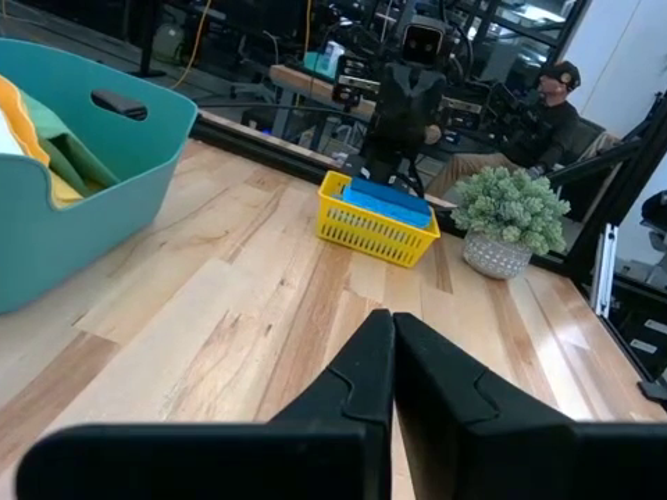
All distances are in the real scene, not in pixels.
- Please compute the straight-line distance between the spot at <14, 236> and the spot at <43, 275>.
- Approx. 2.0 inches
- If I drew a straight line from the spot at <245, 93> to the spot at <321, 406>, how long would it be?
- Approx. 211.7 inches
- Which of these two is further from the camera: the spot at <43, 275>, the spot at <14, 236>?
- The spot at <43, 275>
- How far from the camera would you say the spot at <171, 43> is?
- Approx. 201.0 inches
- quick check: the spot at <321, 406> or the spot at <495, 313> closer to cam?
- The spot at <321, 406>
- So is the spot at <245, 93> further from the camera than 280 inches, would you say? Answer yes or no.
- No
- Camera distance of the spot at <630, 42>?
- Approx. 147.9 inches
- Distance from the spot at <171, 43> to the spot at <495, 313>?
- Approx. 217.0 inches
